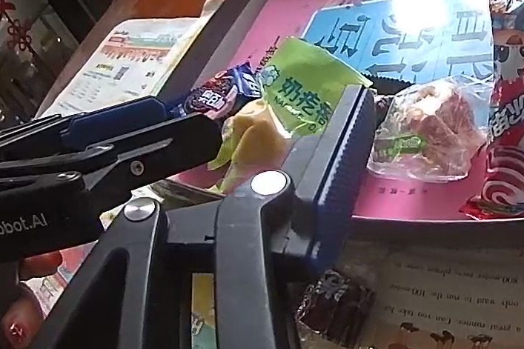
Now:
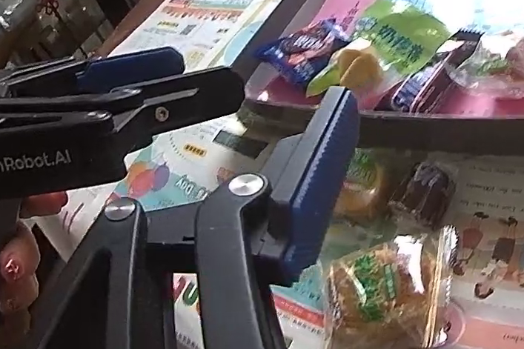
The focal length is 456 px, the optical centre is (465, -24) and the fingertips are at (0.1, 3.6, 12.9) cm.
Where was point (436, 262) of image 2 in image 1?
out of view
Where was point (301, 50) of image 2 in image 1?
[204, 108]
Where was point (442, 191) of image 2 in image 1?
[354, 305]
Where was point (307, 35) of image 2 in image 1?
[213, 88]
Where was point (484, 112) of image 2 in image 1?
[402, 208]
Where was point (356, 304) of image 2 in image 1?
out of view
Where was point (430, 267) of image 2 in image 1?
out of view
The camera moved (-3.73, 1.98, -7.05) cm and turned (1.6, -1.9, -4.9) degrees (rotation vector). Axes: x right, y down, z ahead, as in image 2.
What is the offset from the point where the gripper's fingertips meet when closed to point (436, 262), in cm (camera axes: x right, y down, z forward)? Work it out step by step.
In image 1: out of view, so can't triangulate
Estimated depth ≈ 16.8 cm
Right of the camera ≈ -1.3 cm
Down from the camera ≈ 12.3 cm
From the fingertips = (right, down, depth) - fingertips = (-1.3, 12.3, 16.8) - (0.1, 3.6, 12.9) = (-1.4, 8.7, 3.9) cm
Between the fingers? no
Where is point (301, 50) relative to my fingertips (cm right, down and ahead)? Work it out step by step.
In image 1: (204, 108)
Lens distortion: too large to triangulate
Estimated depth ≈ 30.3 cm
Right of the camera ≈ -11.6 cm
Down from the camera ≈ 5.2 cm
From the fingertips = (right, down, depth) - fingertips = (-11.6, 5.2, 30.3) - (0.1, 3.6, 12.9) = (-11.7, 1.6, 17.4) cm
Between the fingers? no
